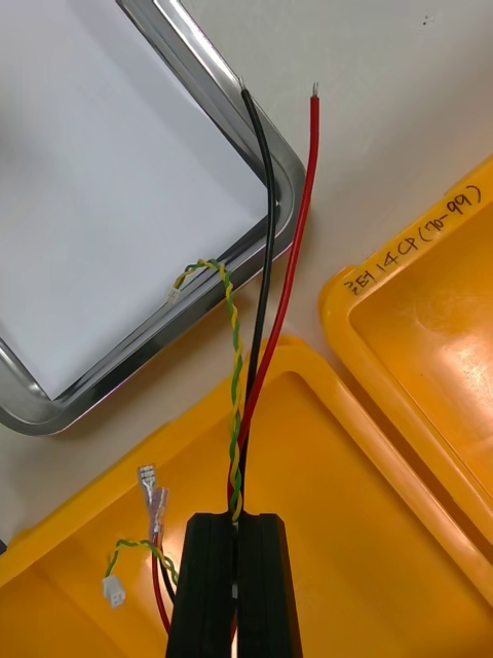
**Estimate the camera's range to point column 178, row 258.**
Roughly 27.1 cm.

**How much distance separates the camera from point column 114, row 525?**
Roughly 31.4 cm.

**Which sits closer to the camera, point column 238, row 205 or point column 326, row 327, in this frame?**
Point column 326, row 327.

**How far back from the lens is point column 350, row 74?**
Roughly 24.7 cm.

**Along the viewing direction, how far away is point column 23, row 167?**
Roughly 26.7 cm.

**how far away is point column 122, row 414 from the camera in this shot**
Roughly 29.7 cm.

**Compute the norm of the vector from point column 178, row 258 to point column 122, row 414.**
Roughly 12.2 cm.

